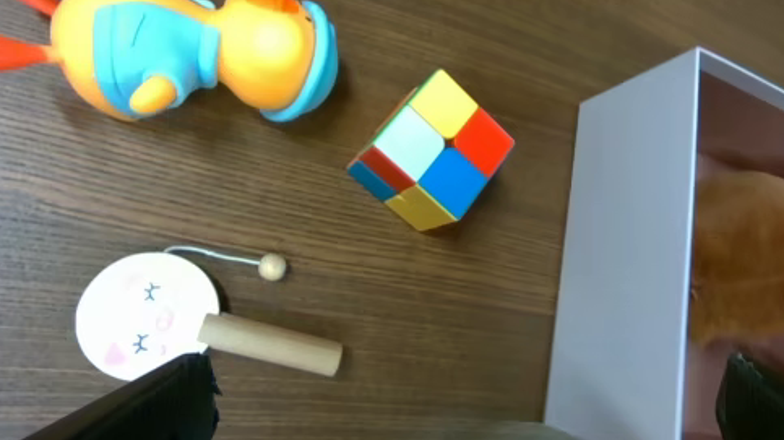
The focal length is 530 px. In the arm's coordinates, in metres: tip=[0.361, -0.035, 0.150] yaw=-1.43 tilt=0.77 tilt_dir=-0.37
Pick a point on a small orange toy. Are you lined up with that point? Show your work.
Small orange toy: pixel (145, 46)
Spot straight below the gripper: (315, 332)
Error right in the picture: about -0.073 m
Error up in the picture: about 0.101 m
Picture right, in the arm's axes = (cos(yaw), sin(yaw)) = (cos(-1.43), sin(-1.43)) = (0.140, -0.990)
Picture up, in the arm's axes = (-sin(yaw), cos(yaw)) = (0.990, 0.140)
Move = error right * picture right + error up * picture up = -0.073 * (0.140, -0.990) + 0.101 * (0.990, 0.140) = (0.090, 0.086) m
Target = tip + move = (0.361, -0.035) + (0.090, 0.086) = (0.451, 0.051) m
Distance to move = sqrt(0.090^2 + 0.086^2) = 0.124 m
Lined up (within 0.02 m)? 0.124 >= 0.02, so no
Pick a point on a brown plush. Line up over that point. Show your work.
Brown plush: pixel (765, 244)
Spot straight below the gripper: (315, 332)
Error right in the picture: about 0.230 m
Error up in the picture: about 0.045 m
Picture right, in the arm's axes = (cos(yaw), sin(yaw)) = (cos(-1.43), sin(-1.43)) = (0.140, -0.990)
Picture up, in the arm's axes = (-sin(yaw), cos(yaw)) = (0.990, 0.140)
Move = error right * picture right + error up * picture up = 0.230 * (0.140, -0.990) + 0.045 * (0.990, 0.140) = (0.077, -0.221) m
Target = tip + move = (0.361, -0.035) + (0.077, -0.221) = (0.438, -0.256) m
Distance to move = sqrt(0.077^2 + (-0.221)^2) = 0.234 m
Lined up before the move (within 0.02 m)? 0.234 >= 0.02, so no
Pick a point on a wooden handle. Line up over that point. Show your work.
Wooden handle: pixel (263, 341)
Spot straight below the gripper: (315, 332)
Error right in the picture: about -0.022 m
Error up in the picture: about -0.004 m
Picture right, in the arm's axes = (cos(yaw), sin(yaw)) = (cos(-1.43), sin(-1.43)) = (0.140, -0.990)
Picture up, in the arm's axes = (-sin(yaw), cos(yaw)) = (0.990, 0.140)
Move = error right * picture right + error up * picture up = -0.022 * (0.140, -0.990) + (-0.004) * (0.990, 0.140) = (-0.007, 0.021) m
Target = tip + move = (0.361, -0.035) + (-0.007, 0.021) = (0.354, -0.014) m
Distance to move = sqrt((-0.007)^2 + 0.021^2) = 0.022 m
Lined up before the move (within 0.02 m)? 0.022 >= 0.02, so no
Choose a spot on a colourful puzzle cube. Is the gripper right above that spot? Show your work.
Colourful puzzle cube: pixel (432, 158)
Spot straight below the gripper: (315, 332)
Error right in the picture: about 0.039 m
Error up in the picture: about 0.074 m
Picture right, in the arm's axes = (cos(yaw), sin(yaw)) = (cos(-1.43), sin(-1.43)) = (0.140, -0.990)
Picture up, in the arm's axes = (-sin(yaw), cos(yaw)) = (0.990, 0.140)
Move = error right * picture right + error up * picture up = 0.039 * (0.140, -0.990) + 0.074 * (0.990, 0.140) = (0.079, -0.028) m
Target = tip + move = (0.361, -0.035) + (0.079, -0.028) = (0.440, -0.063) m
Distance to move = sqrt(0.079^2 + (-0.028)^2) = 0.084 m
Lined up (within 0.02 m)? 0.084 >= 0.02, so no
